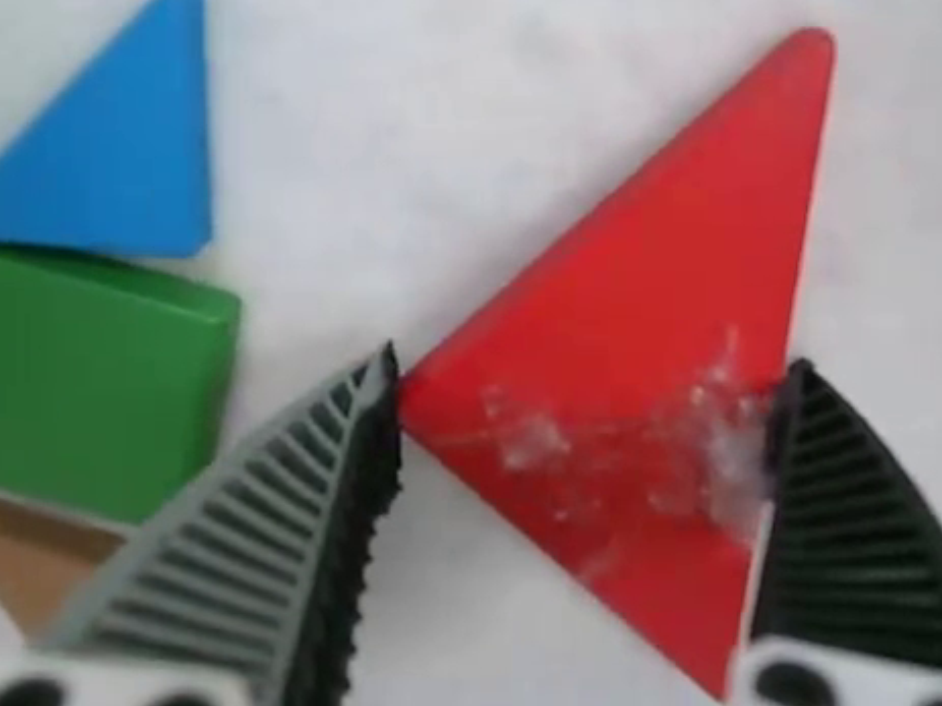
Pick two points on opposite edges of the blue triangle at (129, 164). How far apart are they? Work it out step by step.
Physical size ~ 2.3 cm
Endpoints: (58, 94), (207, 241)
Size in pixels = sqrt((207 - 58)**2 + (241 - 94)**2) = 209 px
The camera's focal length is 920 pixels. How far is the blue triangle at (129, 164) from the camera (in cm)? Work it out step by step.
Depth = focal length * physical size / size in pixels = 920 * 2.3 / 209 = 10.1 cm
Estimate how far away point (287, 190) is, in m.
0.115
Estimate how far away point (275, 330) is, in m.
0.122
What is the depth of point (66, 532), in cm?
12.8
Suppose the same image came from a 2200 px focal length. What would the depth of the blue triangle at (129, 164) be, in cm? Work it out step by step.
Depth = focal length * physical size / size in pixels = 2200 * 2.3 / 209 = 24.2 cm
